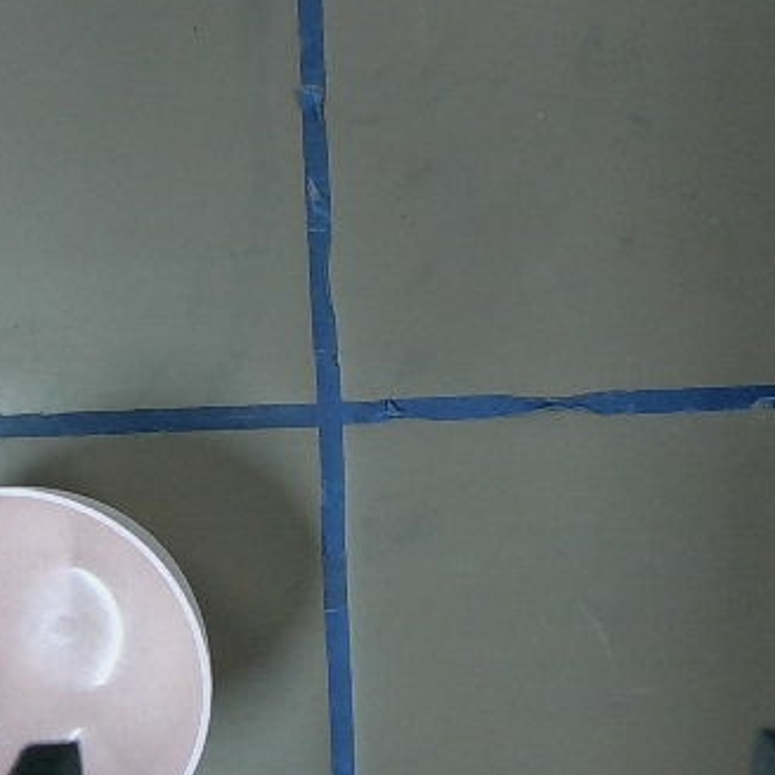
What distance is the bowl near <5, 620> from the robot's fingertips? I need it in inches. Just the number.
13.7

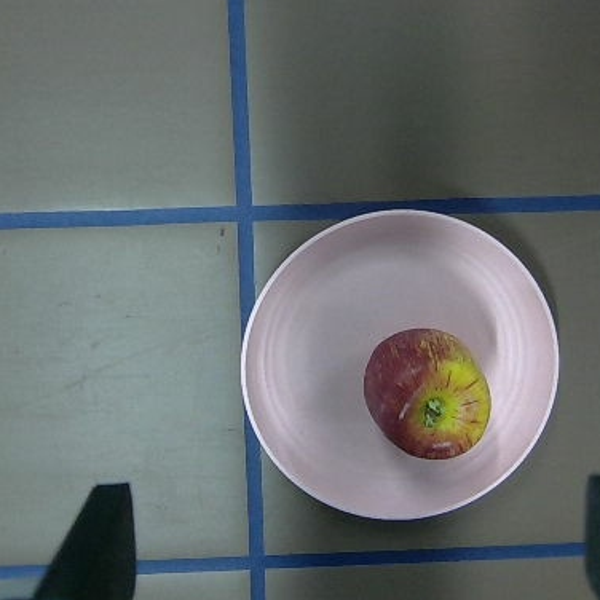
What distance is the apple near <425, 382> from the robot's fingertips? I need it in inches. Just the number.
10.2

